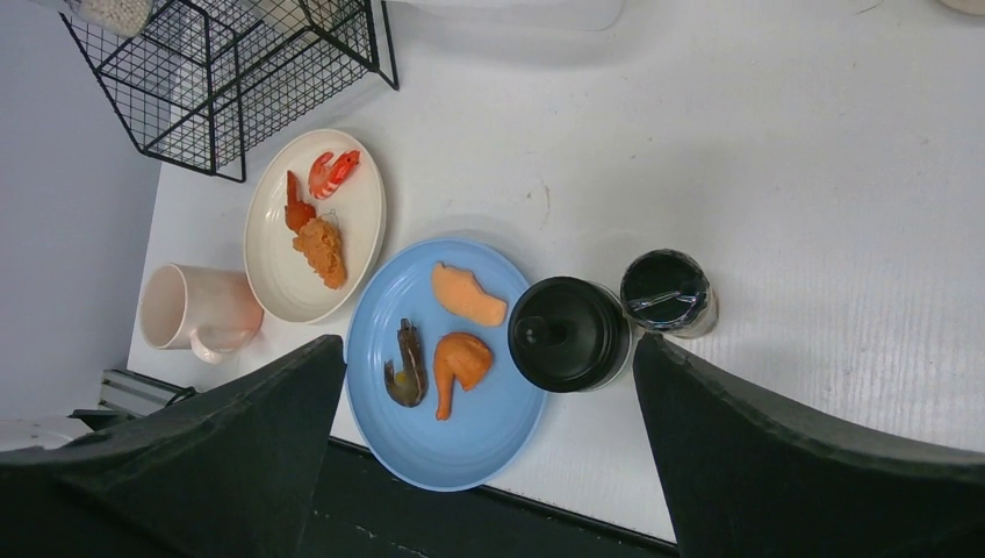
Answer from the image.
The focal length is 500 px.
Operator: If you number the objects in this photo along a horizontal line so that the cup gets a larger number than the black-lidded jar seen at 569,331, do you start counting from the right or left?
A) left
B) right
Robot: B
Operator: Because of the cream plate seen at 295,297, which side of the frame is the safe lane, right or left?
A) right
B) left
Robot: A
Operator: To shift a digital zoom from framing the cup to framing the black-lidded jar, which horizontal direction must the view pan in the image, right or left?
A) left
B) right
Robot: B
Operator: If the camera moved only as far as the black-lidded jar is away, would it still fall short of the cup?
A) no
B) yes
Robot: B
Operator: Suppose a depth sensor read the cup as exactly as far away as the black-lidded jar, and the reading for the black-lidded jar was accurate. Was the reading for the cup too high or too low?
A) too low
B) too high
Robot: A
